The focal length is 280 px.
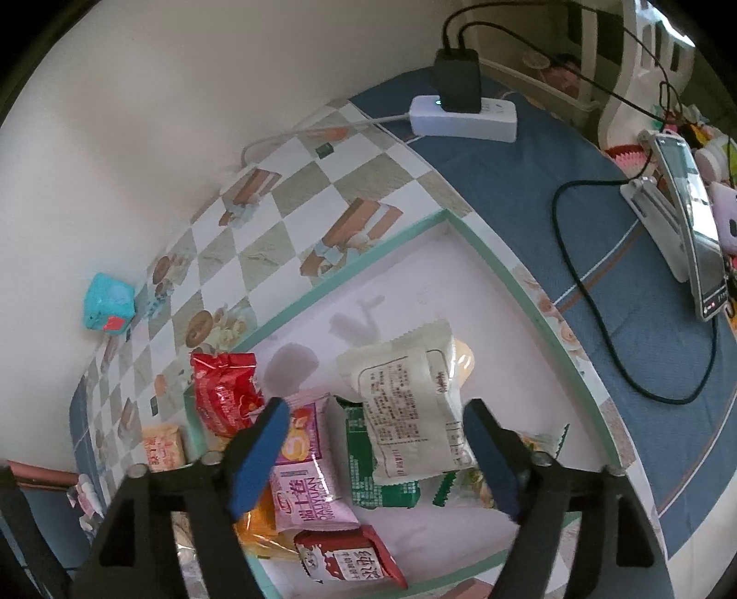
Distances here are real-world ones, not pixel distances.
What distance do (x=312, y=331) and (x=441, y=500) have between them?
0.163 metres

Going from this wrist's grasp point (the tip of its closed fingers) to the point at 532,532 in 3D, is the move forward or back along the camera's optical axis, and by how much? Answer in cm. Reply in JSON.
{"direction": "back", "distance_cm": 8.8}

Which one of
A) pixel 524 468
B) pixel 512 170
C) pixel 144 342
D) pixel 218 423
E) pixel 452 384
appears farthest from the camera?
pixel 144 342

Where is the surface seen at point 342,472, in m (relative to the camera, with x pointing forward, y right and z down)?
(0.190, -0.023, 0.110)

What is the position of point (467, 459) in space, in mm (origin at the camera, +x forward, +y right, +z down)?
(126, 47, 68)

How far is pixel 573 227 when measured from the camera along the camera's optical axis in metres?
0.186

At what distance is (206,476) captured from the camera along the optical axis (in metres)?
0.060

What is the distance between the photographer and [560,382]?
6.32 inches

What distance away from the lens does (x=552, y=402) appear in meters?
0.160

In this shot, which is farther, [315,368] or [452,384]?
[315,368]

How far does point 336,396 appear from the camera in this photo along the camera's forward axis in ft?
0.624

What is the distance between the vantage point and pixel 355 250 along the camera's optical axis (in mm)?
241

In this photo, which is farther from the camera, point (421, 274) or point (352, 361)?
point (421, 274)

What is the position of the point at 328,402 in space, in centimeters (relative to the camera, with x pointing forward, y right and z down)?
(20.8, -3.4, 5.9)

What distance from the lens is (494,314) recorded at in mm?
190

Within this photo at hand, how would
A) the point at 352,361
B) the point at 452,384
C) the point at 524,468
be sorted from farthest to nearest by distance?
the point at 352,361, the point at 452,384, the point at 524,468

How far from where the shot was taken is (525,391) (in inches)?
6.62

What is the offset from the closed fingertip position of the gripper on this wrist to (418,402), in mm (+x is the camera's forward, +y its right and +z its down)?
(5, 21, 2)

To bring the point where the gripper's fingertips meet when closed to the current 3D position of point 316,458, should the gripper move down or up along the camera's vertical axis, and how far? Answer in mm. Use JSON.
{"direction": "down", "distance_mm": 51}

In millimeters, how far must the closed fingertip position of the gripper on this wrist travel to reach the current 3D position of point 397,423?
20

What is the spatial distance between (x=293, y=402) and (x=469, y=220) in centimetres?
20.8

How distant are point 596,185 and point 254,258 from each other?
363 millimetres

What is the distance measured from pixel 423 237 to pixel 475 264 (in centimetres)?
4.6

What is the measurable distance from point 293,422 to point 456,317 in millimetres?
135

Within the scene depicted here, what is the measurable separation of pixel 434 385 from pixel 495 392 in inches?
2.79

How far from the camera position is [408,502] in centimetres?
14.8
